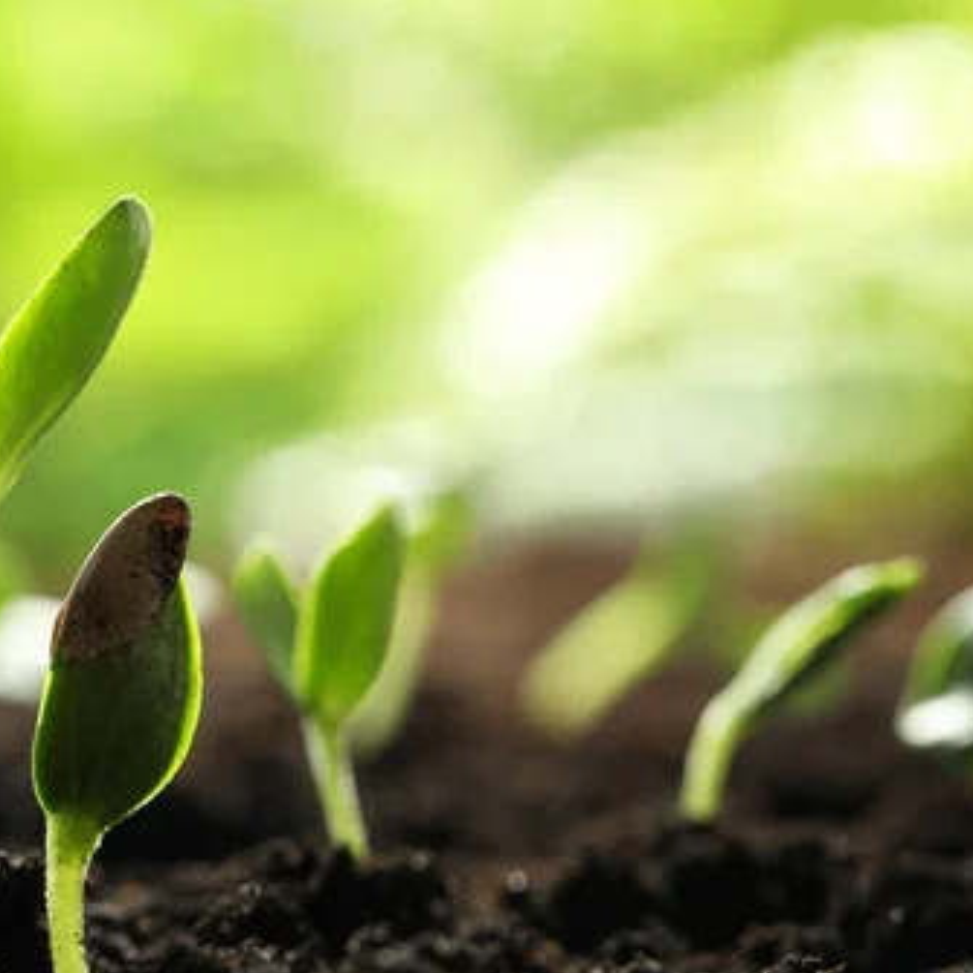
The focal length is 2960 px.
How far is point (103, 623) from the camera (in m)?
0.183
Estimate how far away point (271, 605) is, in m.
0.214
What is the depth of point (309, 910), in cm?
20.8
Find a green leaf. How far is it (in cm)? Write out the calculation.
Pixel: (120, 675)
Opposite edges: (76, 837), (161, 495)
Apparent size = √((161 - 76)² + (837 - 495)²) = 352 px
Physical size ≈ 2.2 cm
Distance = focal length × physical size / apparent size = 2960 × 2.2 / 352 = 18.5 cm
